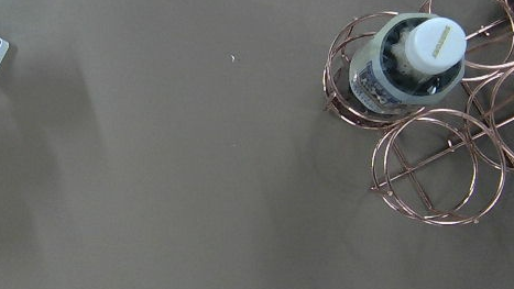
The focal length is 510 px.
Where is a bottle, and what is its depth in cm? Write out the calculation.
Position in the image: (407, 66)
Opposite edges: (378, 32), (443, 97)
Span in pixels = √((443 − 378)² + (97 − 32)²) = 92 px
True span ≈ 5.9 cm
Distance from the camera = focal length × true span ÷ span in pixels = 510 × 5.9 ÷ 92 = 32.7 cm
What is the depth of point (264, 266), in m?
0.495
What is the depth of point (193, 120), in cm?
52.0
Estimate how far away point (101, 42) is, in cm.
54.1
